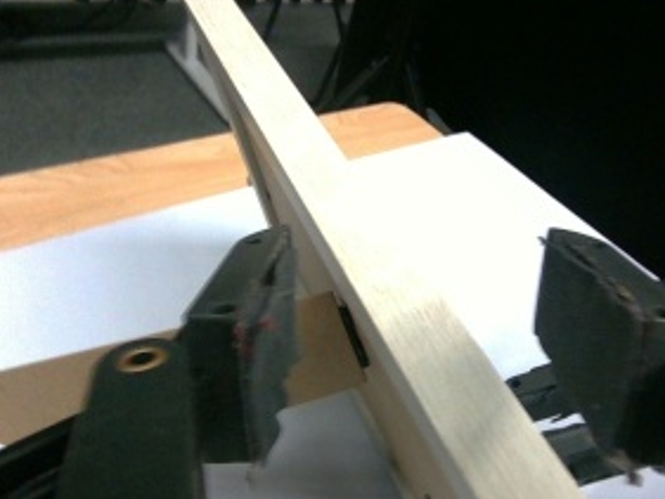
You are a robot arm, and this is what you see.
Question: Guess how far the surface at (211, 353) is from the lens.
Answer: 7.3 cm

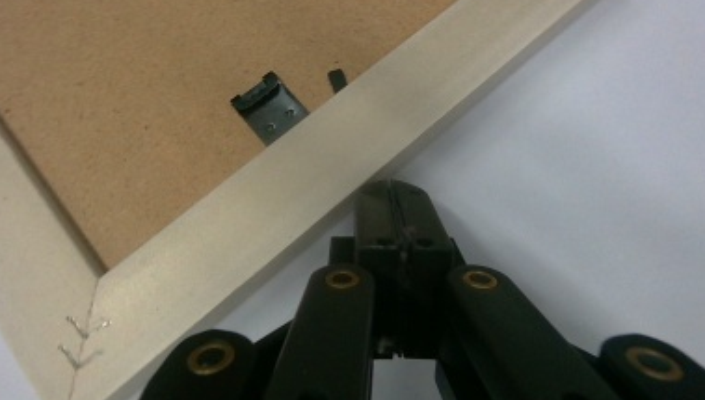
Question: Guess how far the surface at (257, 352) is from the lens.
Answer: 6.1 cm

